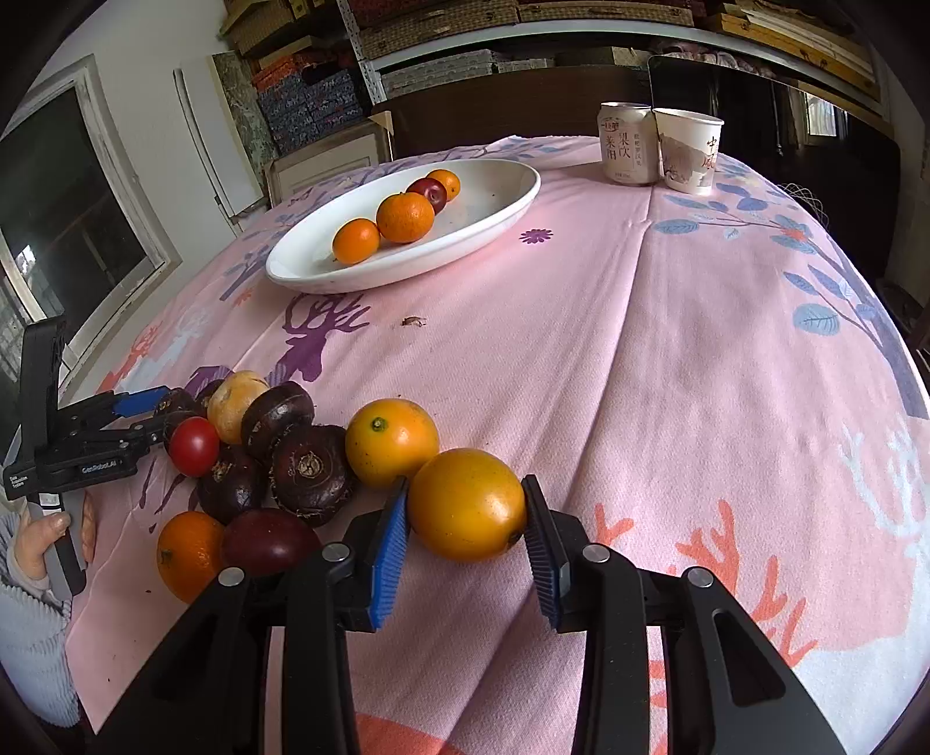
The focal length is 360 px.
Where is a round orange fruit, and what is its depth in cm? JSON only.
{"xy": [392, 436], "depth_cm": 12.2}
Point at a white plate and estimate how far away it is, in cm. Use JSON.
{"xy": [499, 190], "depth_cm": 31.2}
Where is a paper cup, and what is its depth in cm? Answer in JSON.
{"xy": [689, 137], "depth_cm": 21.6}
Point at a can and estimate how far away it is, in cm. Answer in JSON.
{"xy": [628, 132], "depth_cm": 25.4}
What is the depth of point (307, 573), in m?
0.07
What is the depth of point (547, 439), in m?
0.14
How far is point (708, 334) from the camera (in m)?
0.15
